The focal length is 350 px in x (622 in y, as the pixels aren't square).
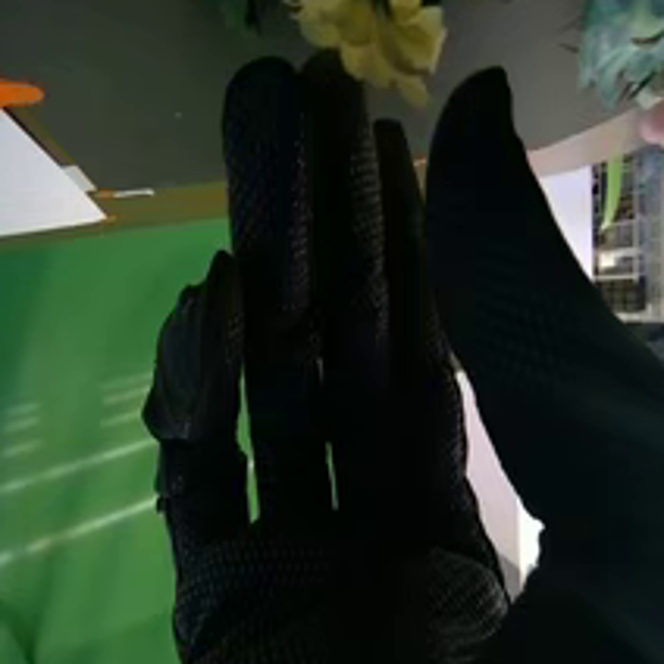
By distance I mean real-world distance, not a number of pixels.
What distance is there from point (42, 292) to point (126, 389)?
0.949 feet

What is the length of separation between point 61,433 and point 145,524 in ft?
1.025

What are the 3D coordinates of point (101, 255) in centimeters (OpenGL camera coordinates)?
(-75.7, 14.2, -114.9)

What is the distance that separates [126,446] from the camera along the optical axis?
119.3 cm

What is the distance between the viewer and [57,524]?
1103mm

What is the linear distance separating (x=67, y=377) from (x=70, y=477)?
0.182m

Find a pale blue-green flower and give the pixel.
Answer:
(624, 42)

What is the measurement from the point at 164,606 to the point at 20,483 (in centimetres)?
50.3

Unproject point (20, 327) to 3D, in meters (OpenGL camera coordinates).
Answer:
(-0.938, 0.008, -1.046)

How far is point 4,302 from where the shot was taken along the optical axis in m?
1.028

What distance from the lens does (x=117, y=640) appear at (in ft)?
3.950

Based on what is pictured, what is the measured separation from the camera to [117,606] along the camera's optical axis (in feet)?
3.932

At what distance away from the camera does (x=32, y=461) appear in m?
1.067

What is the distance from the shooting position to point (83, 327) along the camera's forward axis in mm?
1125

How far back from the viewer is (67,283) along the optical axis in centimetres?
110.2
